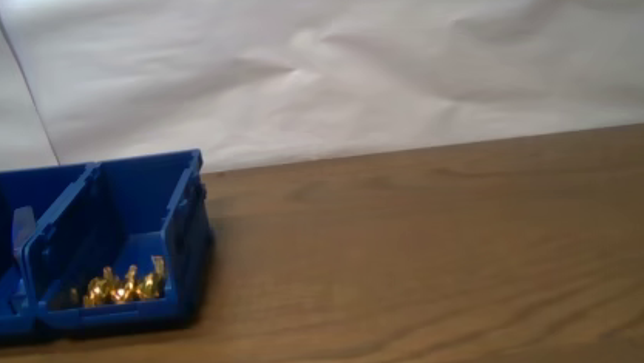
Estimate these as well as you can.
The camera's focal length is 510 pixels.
nearer the camera? the gold candies @ x=122, y=288 or the spot at pixel x=288, y=19 gold candies @ x=122, y=288
nearer the camera? the tray @ x=186, y=235 or the spot at pixel x=53, y=78 tray @ x=186, y=235
nearer the camera? the spot at pixel x=27, y=305 or the spot at pixel x=263, y=136 spot at pixel x=27, y=305
nearer the camera? the spot at pixel x=593, y=186 or the spot at pixel x=90, y=215 spot at pixel x=90, y=215
I'd like to know the distance between the gold candies @ x=122, y=288 and the spot at pixel x=27, y=305. Measure in cm. Number only. 7
how about the spot at pixel x=570, y=23, is it farther than 28 centimeters from the camera
Answer yes or no. yes
Any idea how far the tray @ x=186, y=235 is from the spot at pixel x=593, y=186 in cm? Number only. 40
